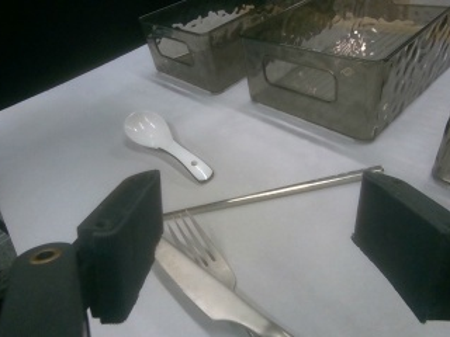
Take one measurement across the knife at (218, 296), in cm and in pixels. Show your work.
Actual size ≈ 1.7 cm
Endpoints: (207, 313), (225, 288)
Size in pixels = √((225 − 207)² + (313 − 288)²) = 31 px
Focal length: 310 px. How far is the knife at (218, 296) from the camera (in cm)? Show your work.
Depth = focal length × actual size ÷ size in pixels = 310 × 1.7 ÷ 31 = 17.0 cm
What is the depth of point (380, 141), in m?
0.269
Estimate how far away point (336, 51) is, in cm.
40.7
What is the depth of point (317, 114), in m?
0.291
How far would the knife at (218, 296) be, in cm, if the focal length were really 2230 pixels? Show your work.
Depth = focal length × actual size ÷ size in pixels = 2230 × 1.7 ÷ 31 = 122.3 cm
